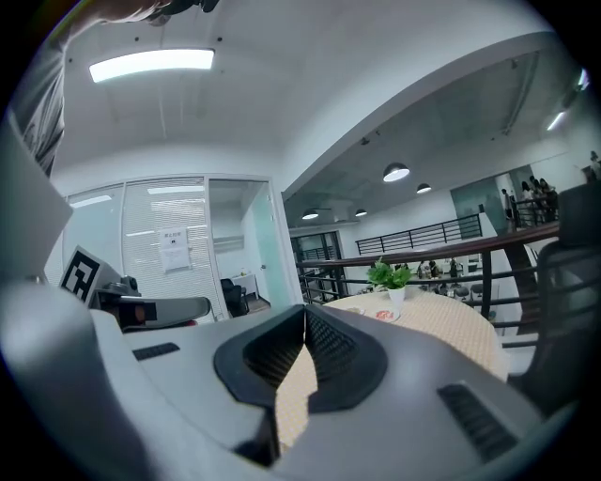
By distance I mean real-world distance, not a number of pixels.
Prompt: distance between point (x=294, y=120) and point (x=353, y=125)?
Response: Estimated: 1.20 m.

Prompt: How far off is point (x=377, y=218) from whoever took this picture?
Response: I'd say 6.75 m.

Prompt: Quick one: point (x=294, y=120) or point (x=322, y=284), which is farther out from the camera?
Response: Point (x=322, y=284) is more distant.

